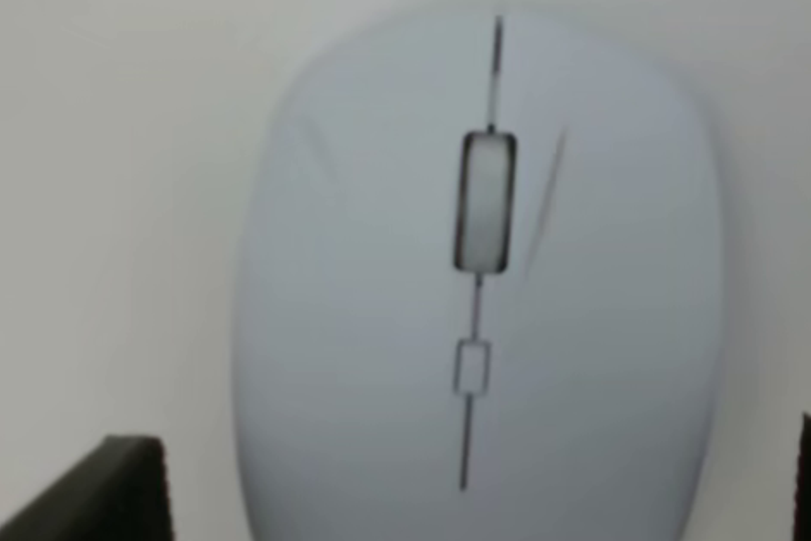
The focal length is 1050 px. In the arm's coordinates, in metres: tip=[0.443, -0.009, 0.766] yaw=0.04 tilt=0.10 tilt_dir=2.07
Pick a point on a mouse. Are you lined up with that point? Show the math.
Mouse: pixel (477, 328)
Spot straight below the gripper: (470, 395)
Offset right in the image ≈ 0.001 m
Offset up in the image ≈ 0.009 m
Image right, in the arm's axes = (cos(yaw), sin(yaw)) = (cos(0.04), sin(0.04)) = (0.999, 0.040)
Image up, in the arm's axes = (-sin(yaw), cos(yaw)) = (-0.040, 0.999)
Move = offset right · image right + offset up · image up = 0.001 · (0.999, 0.040) + 0.009 · (-0.040, 0.999) = (0.001, 0.009) m
New position = tip + move = (0.443, -0.009) + (0.001, 0.009) = (0.444, 0.000) m
Distance to move = √(0.001² + 0.009²) = 0.009 m
Lined up (within 0.02 m)? 0.009 < 0.02, so yes
